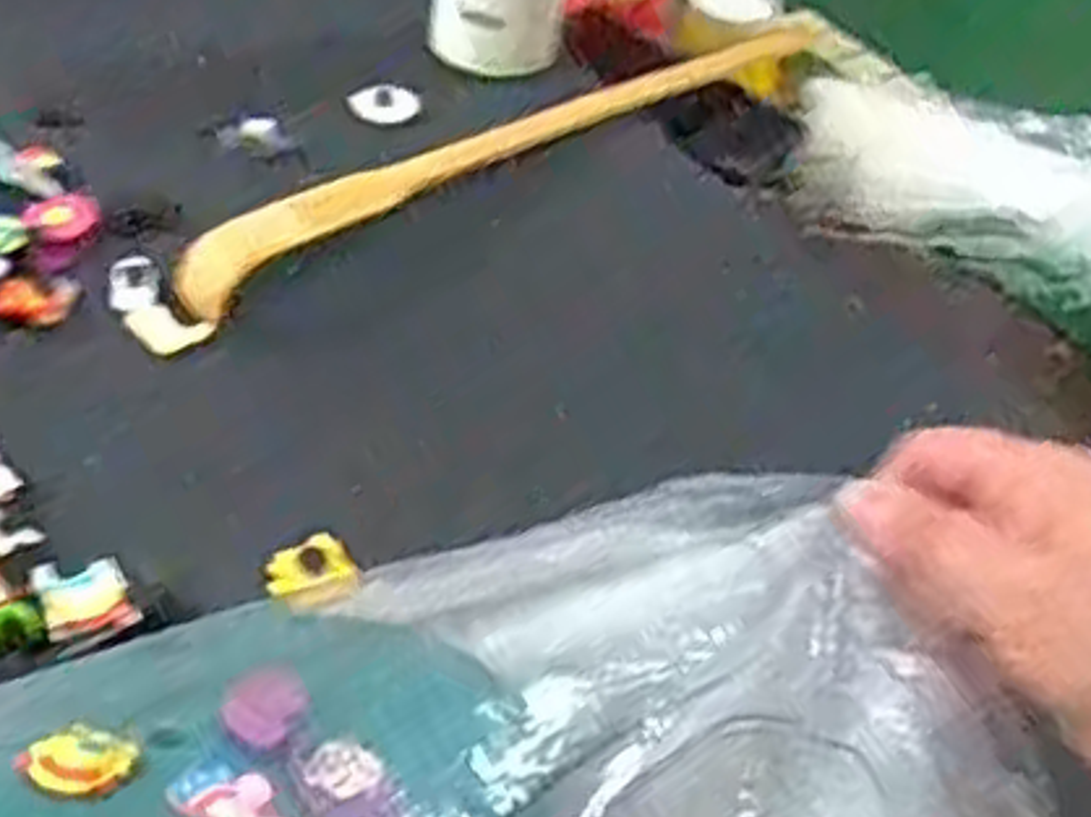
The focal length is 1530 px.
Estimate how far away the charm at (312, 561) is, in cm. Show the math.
Opposite edges: (265, 588), (355, 562)
True size ≈ 3.2 cm
Size in the image = √((355 - 265)² + (588 - 562)²) = 94 px
Distance = focal length · true size / size in the image = 1530 · 3.2 / 94 = 52.1 cm
